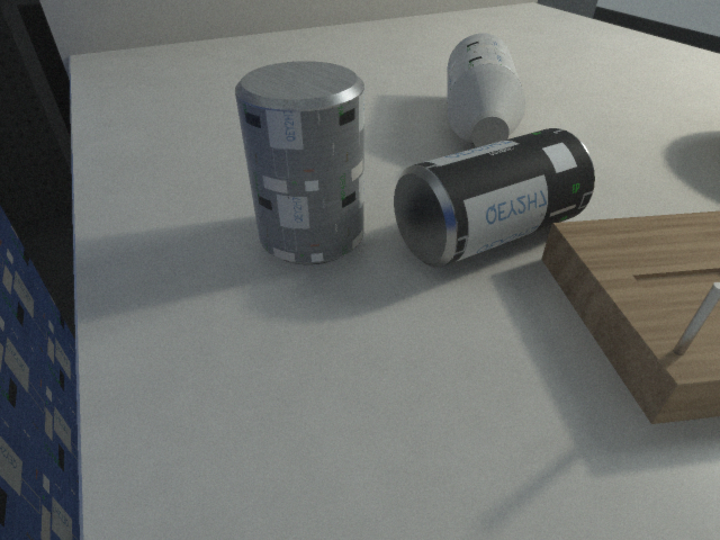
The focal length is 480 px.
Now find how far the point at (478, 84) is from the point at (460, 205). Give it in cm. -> 19.1
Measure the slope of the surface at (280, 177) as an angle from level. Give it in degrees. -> 90
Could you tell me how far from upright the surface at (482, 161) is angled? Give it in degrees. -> 81
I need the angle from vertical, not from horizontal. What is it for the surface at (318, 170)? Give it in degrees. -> 0
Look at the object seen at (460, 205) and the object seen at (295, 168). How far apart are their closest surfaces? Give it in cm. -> 2.0
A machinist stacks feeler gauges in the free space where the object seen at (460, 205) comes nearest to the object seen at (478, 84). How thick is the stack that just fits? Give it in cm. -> 3.6
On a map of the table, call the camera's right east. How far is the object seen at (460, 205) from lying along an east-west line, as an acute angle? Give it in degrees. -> 29
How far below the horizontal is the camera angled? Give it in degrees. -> 39
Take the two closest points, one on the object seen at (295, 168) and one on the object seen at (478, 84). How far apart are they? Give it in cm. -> 12.2
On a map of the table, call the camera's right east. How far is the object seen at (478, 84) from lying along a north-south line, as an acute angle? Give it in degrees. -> 8
